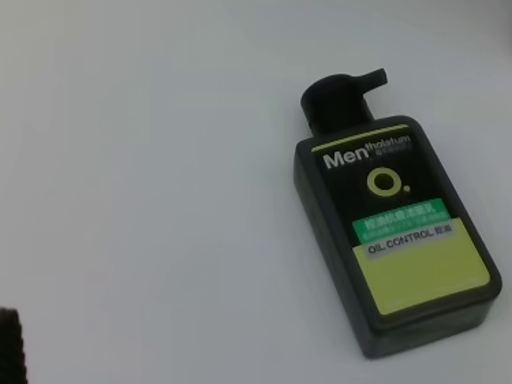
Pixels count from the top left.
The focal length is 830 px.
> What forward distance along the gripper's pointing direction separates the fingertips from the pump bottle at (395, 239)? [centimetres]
That'd be 22.2 cm.
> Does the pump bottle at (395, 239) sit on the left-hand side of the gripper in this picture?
no
